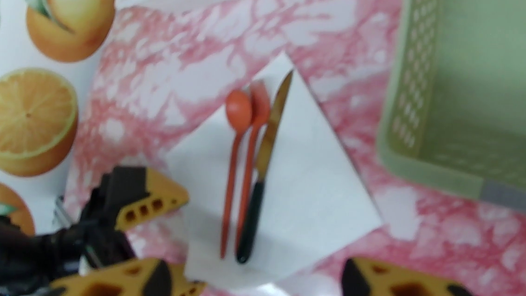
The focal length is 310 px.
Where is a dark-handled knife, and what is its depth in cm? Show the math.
Position in the image: (263, 158)
Endpoints: (240, 263), (282, 82)
Size in the image = √((282 − 240)² + (263 − 82)²) = 186 px
Real size ≈ 18.3 cm
Distance = focal length × real size ÷ size in the image = 310 × 18.3 ÷ 186 = 30.5 cm
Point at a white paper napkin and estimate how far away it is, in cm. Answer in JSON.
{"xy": [319, 208], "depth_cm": 25.4}
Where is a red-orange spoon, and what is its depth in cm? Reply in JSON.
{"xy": [238, 104], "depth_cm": 31.3}
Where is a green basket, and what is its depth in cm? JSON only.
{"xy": [477, 115], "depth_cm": 18.8}
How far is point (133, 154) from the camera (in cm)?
45.4
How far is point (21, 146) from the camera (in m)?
0.592
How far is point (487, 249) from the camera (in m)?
0.159
